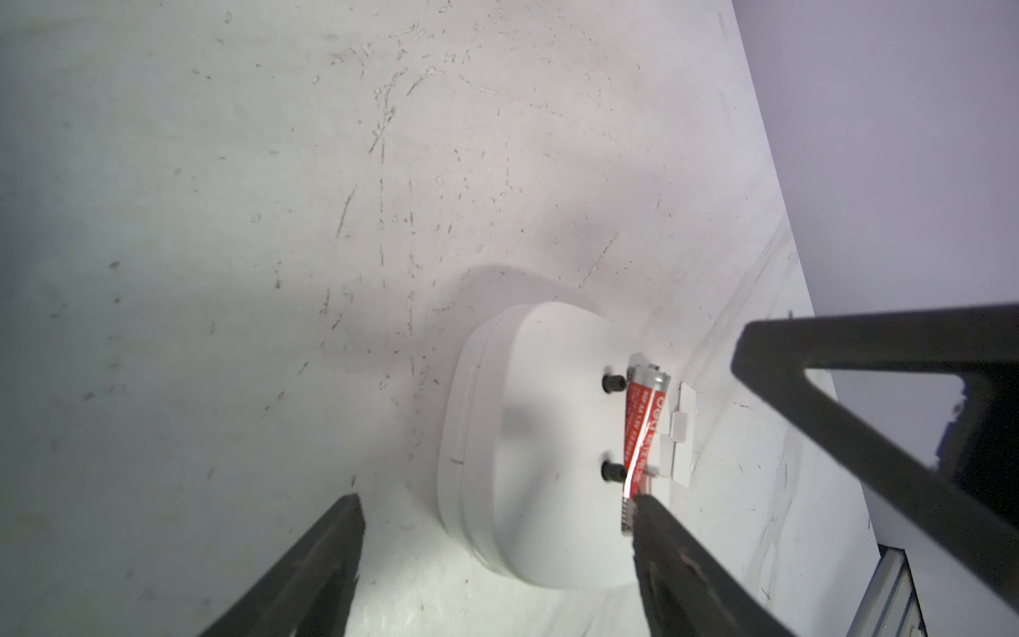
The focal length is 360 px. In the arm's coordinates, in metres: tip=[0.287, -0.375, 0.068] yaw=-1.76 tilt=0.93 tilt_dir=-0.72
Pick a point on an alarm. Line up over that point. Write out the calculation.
Alarm: at (524, 441)
Spot straight below the gripper: (477, 508)
Error right in the image: about 0.014 m
Error up in the image: about 0.017 m
Image right, in the arm's axes = (cos(yaw), sin(yaw)) = (cos(-1.76), sin(-1.76)) = (-0.188, -0.982)
Image up, in the arm's axes = (-sin(yaw), cos(yaw)) = (0.982, -0.188)
Move = error right * image right + error up * image up = 0.014 * (-0.188, -0.982) + 0.017 * (0.982, -0.188) = (0.014, -0.017) m
New position = tip + move = (0.287, -0.375) + (0.014, -0.017) = (0.301, -0.392) m
Length of the move = sqrt(0.014^2 + (-0.017)^2) = 0.022 m
Lined up before moving (within 0.02 m)? 0.022 >= 0.02, so no
